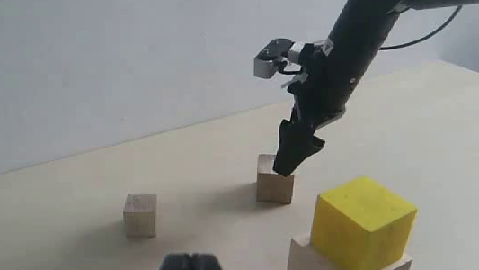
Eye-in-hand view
Q1. The tiny cube seen at <140, 211> less wide than 3.2 inches?
A1. yes

Q2. I'd like the distance from the camera to the yellow cube seen at <362, 220>. Measure in inches. Tell me briefly.
A2. Close to 14.7 inches.

Q3. So how far away from us is the tiny cube seen at <140, 211> in this picture? Measure in inches. Tell me briefly.
A3. I'd say 21.8 inches.

Q4. Do you know how wide the yellow cube seen at <362, 220> is? Measure in inches. Tell me briefly.
A4. Roughly 3.5 inches.

